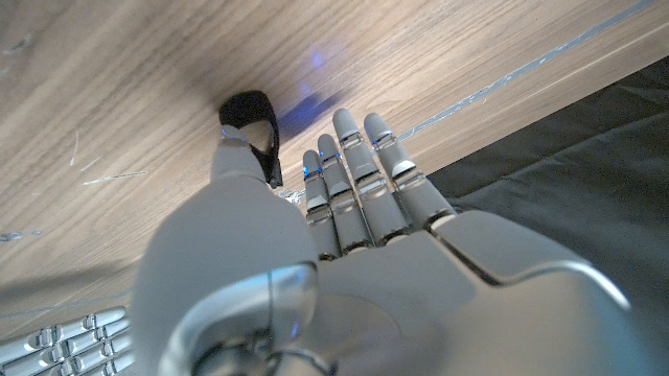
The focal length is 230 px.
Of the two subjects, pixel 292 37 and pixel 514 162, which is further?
pixel 514 162

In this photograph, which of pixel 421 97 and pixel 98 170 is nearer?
pixel 98 170

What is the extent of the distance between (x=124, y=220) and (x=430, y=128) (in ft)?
1.177

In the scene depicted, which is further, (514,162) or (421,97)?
(514,162)

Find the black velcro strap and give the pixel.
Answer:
(256, 130)

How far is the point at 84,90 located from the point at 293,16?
0.108 m

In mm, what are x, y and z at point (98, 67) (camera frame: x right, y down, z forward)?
(-107, -54, 107)

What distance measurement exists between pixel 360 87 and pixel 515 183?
0.453 meters

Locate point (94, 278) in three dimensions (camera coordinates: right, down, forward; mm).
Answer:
(-329, 108, 326)

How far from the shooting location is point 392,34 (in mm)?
153

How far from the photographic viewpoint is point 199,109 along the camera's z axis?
5.81 inches

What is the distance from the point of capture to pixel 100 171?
0.533 feet

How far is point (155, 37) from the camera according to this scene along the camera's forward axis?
4.15 inches

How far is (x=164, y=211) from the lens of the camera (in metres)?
0.241

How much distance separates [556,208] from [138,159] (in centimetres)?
62.7

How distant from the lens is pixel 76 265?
0.890 feet

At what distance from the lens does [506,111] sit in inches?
14.04

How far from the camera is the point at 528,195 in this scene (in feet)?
1.499
